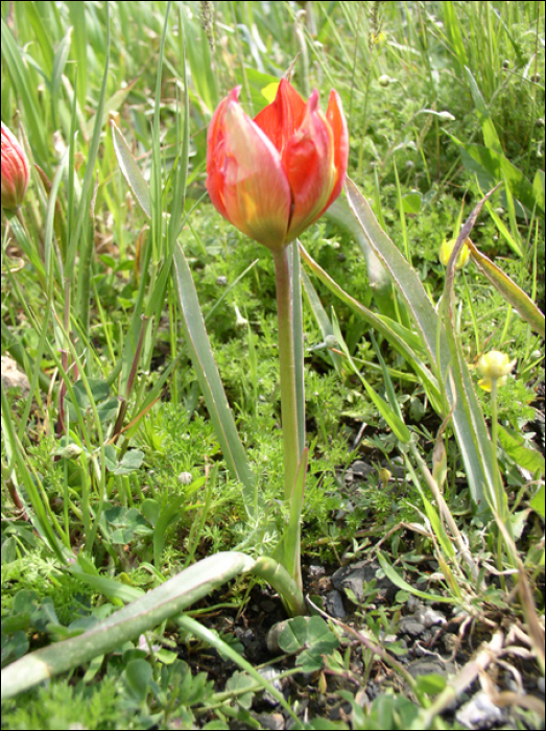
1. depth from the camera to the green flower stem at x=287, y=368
11.4 inches
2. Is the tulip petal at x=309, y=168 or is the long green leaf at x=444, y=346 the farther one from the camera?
the long green leaf
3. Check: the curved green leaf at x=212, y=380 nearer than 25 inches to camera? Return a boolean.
true
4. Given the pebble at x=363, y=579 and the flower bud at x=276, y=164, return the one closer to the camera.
the flower bud
